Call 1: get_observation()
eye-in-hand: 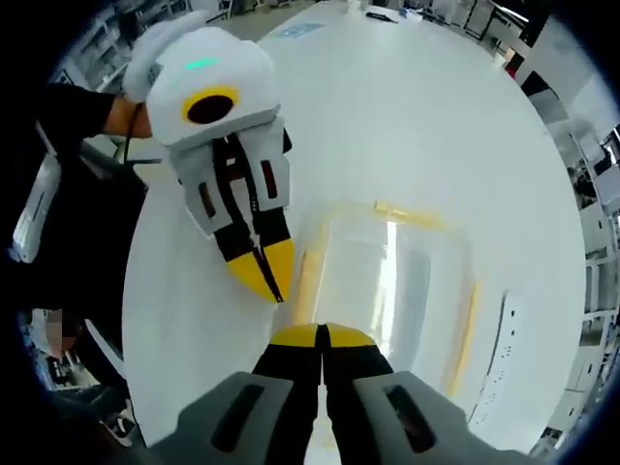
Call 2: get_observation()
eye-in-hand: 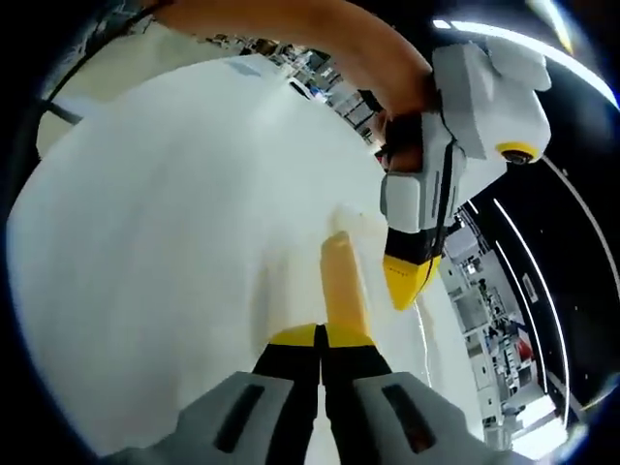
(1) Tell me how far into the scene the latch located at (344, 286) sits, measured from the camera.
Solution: From where the picture was taken, the latch located at (344, 286) is about 13.4 cm away.
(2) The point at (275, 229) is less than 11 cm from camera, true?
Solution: No
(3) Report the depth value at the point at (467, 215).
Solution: The point at (467, 215) is at a depth of 514.0 cm.
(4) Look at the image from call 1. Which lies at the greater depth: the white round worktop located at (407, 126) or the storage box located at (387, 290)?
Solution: Of the white round worktop located at (407, 126) and the storage box located at (387, 290), the camera is farther from the white round worktop.
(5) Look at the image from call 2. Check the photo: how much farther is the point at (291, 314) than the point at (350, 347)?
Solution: The difference in camera distance, the point at (291, 314) minus the point at (350, 347), is 9.6 cm.
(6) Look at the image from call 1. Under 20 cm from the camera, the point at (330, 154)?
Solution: No
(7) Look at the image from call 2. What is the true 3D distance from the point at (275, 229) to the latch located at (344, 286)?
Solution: Going straight from the point at (275, 229) to the latch located at (344, 286) covers 11.9 cm.
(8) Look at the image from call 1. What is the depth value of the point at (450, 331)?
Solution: The point at (450, 331) is at a depth of 19.2 cm.
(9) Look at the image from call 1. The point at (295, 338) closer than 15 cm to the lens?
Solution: Yes
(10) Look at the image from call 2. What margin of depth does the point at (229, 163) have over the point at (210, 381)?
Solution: From the camera, the point at (229, 163) is more distant than the point at (210, 381) by 12.9 cm.
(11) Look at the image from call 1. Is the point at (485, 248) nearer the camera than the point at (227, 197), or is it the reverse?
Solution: Comparing the point at (485, 248) with the point at (227, 197), the nearer to the camera is the point at (227, 197).
